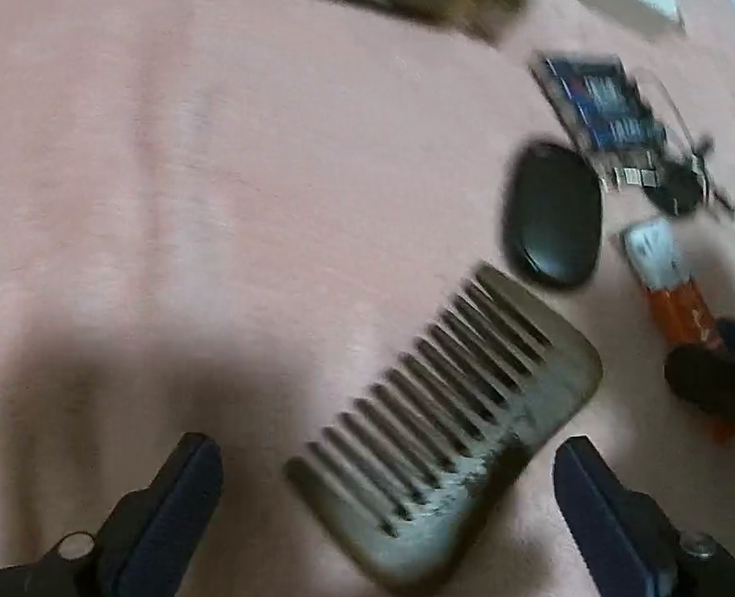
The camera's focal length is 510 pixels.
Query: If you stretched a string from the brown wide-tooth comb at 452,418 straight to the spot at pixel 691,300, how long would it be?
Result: 3.8 inches
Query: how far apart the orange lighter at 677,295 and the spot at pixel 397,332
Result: 3.9 inches
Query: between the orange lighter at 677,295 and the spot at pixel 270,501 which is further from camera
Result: the orange lighter at 677,295
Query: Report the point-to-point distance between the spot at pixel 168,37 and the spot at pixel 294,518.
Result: 6.4 inches
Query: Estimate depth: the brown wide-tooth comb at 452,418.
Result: 5.3 inches
